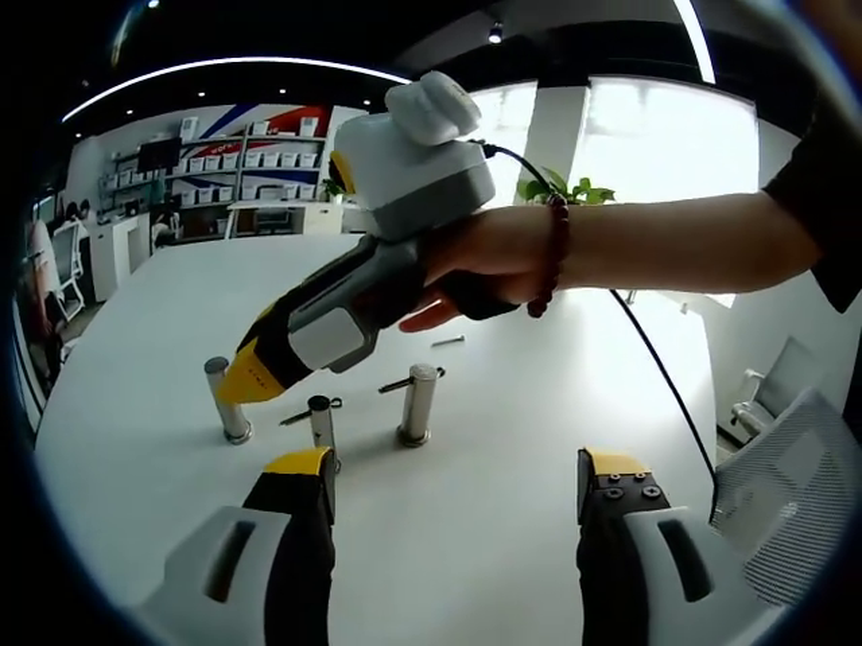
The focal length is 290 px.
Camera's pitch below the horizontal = 25 degrees
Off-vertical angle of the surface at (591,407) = 90 degrees
